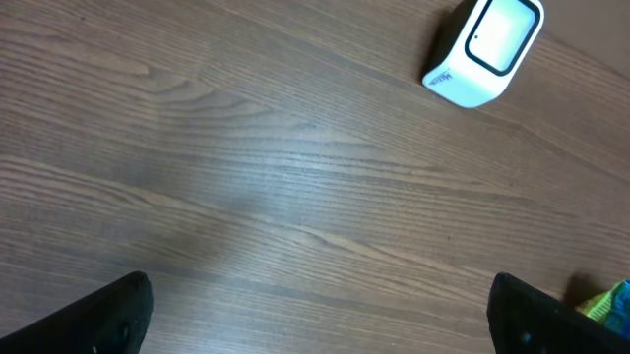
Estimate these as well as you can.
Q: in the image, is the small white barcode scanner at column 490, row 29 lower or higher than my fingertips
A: Higher.
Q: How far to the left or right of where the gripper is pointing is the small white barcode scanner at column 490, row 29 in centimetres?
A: 19.9 centimetres right.
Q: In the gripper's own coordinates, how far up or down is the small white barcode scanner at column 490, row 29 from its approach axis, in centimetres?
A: 6.6 centimetres up.
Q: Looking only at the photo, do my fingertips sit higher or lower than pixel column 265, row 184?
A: Lower.
